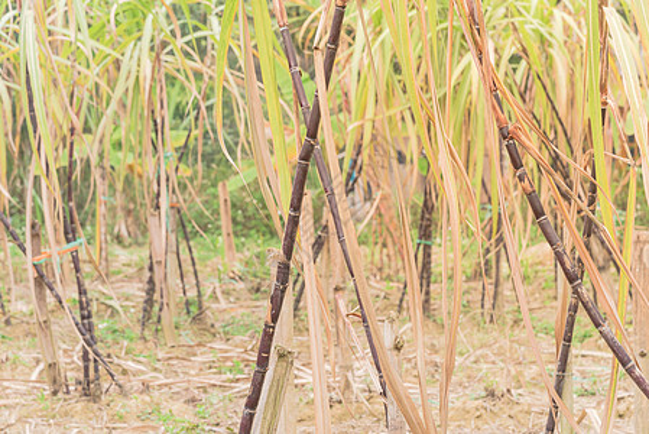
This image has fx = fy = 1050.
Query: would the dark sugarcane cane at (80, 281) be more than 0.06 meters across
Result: No.
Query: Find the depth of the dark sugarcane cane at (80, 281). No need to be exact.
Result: 4.8 meters.
